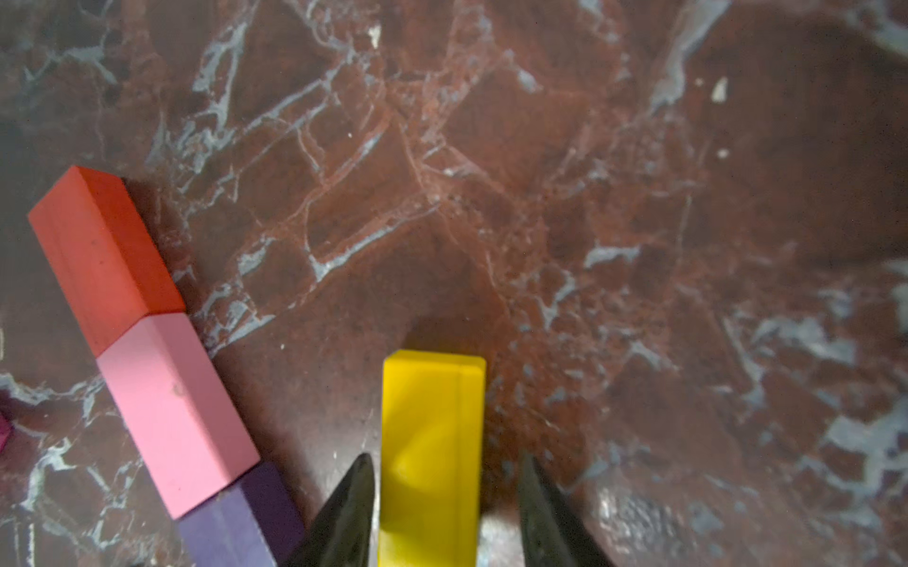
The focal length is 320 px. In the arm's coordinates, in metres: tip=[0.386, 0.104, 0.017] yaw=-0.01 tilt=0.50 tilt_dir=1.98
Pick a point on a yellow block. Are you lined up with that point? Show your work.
Yellow block: pixel (432, 451)
Where the gripper would land: (445, 466)
Gap right in the image: about -0.002 m
Gap up in the image: about 0.007 m
Image right, in the arm's axes = (cos(yaw), sin(yaw)) = (cos(-0.01), sin(-0.01)) = (1.000, -0.010)
Image up, in the arm's axes = (-sin(yaw), cos(yaw)) = (0.010, 1.000)
Move = gap right * image right + gap up * image up = -0.002 * (1.000, -0.010) + 0.007 * (0.010, 1.000) = (-0.002, 0.007) m
Target = tip + move = (0.386, 0.104) + (-0.002, 0.007) = (0.384, 0.111) m
Distance to move = sqrt((-0.002)^2 + 0.007^2) = 0.007 m
Lined up (within 0.02 m)? 0.007 < 0.02, so yes
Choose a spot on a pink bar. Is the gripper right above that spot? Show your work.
Pink bar: pixel (177, 411)
Where the gripper would land: (445, 466)
Gap right in the image: about -0.090 m
Gap up in the image: about 0.010 m
Image right, in the arm's axes = (cos(yaw), sin(yaw)) = (cos(-0.01), sin(-0.01)) = (1.000, -0.010)
Image up, in the arm's axes = (-sin(yaw), cos(yaw)) = (0.010, 1.000)
Move = gap right * image right + gap up * image up = -0.090 * (1.000, -0.010) + 0.010 * (0.010, 1.000) = (-0.090, 0.011) m
Target = tip + move = (0.386, 0.104) + (-0.090, 0.011) = (0.296, 0.115) m
Distance to move = sqrt((-0.090)^2 + 0.011^2) = 0.091 m
Lined up (within 0.02 m)? 0.091 >= 0.02, so no
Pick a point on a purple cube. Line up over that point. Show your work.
Purple cube: pixel (236, 526)
Where the gripper would land: (445, 466)
Gap right in the image: about -0.068 m
Gap up in the image: about -0.024 m
Image right, in the arm's axes = (cos(yaw), sin(yaw)) = (cos(-0.01), sin(-0.01)) = (1.000, -0.010)
Image up, in the arm's axes = (-sin(yaw), cos(yaw)) = (0.010, 1.000)
Move = gap right * image right + gap up * image up = -0.068 * (1.000, -0.010) + (-0.024) * (0.010, 1.000) = (-0.068, -0.023) m
Target = tip + move = (0.386, 0.104) + (-0.068, -0.023) = (0.318, 0.081) m
Distance to move = sqrt((-0.068)^2 + (-0.023)^2) = 0.072 m
Lined up already (within 0.02 m)? 0.072 >= 0.02, so no
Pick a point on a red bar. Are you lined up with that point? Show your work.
Red bar: pixel (105, 255)
Where the gripper would land: (445, 466)
Gap right in the image: about -0.120 m
Gap up in the image: about 0.059 m
Image right, in the arm's axes = (cos(yaw), sin(yaw)) = (cos(-0.01), sin(-0.01)) = (1.000, -0.010)
Image up, in the arm's axes = (-sin(yaw), cos(yaw)) = (0.010, 1.000)
Move = gap right * image right + gap up * image up = -0.120 * (1.000, -0.010) + 0.059 * (0.010, 1.000) = (-0.119, 0.060) m
Target = tip + move = (0.386, 0.104) + (-0.119, 0.060) = (0.267, 0.164) m
Distance to move = sqrt((-0.119)^2 + 0.060^2) = 0.133 m
Lined up (within 0.02 m)? 0.133 >= 0.02, so no
